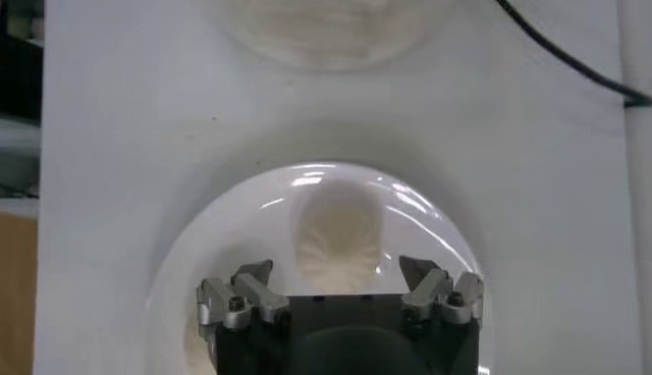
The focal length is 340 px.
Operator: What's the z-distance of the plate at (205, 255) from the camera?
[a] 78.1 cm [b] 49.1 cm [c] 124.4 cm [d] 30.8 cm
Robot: [d]
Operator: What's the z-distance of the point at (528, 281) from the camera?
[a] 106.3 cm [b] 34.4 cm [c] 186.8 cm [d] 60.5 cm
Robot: [b]
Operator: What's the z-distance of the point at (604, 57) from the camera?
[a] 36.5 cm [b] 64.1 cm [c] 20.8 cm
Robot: [a]
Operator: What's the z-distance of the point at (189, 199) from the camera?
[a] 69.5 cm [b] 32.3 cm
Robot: [b]
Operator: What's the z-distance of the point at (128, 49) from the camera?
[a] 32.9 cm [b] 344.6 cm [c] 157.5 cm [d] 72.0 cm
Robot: [a]
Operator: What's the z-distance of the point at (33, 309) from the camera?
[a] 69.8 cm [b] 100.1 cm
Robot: [b]
